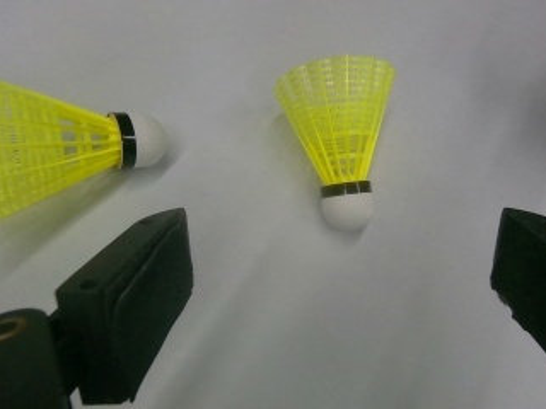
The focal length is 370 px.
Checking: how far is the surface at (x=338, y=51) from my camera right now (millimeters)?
The z-distance from the camera to the surface at (x=338, y=51) is 252 mm.
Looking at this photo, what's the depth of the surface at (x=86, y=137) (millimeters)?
The surface at (x=86, y=137) is at a depth of 161 mm.
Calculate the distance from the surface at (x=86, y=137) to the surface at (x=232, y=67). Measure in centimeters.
Straight-line distance, the surface at (x=86, y=137) to the surface at (x=232, y=67): 10.3 cm.
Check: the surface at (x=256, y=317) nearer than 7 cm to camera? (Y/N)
N
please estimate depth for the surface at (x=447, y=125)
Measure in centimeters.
The surface at (x=447, y=125) is at a depth of 24.5 cm.
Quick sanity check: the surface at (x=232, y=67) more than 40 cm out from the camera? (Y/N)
N
